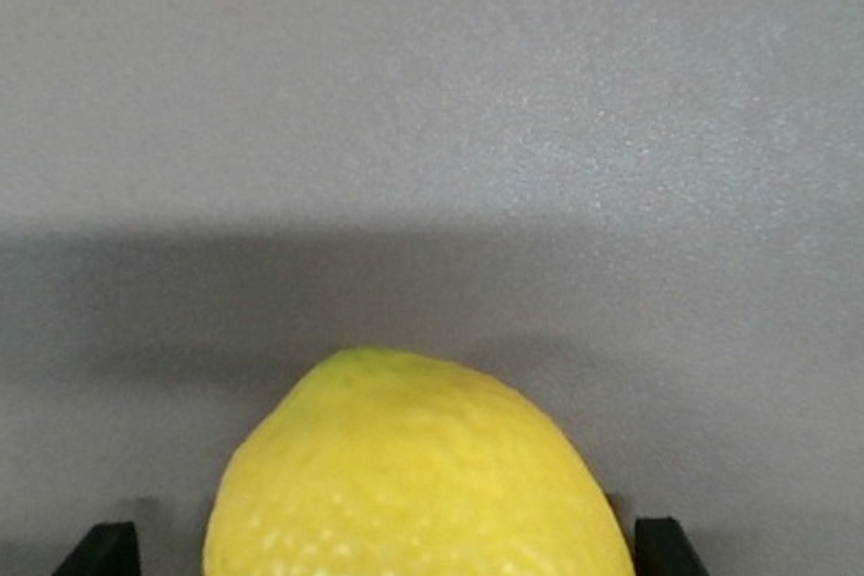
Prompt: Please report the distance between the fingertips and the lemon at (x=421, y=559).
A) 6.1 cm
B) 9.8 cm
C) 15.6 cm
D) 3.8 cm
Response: A)

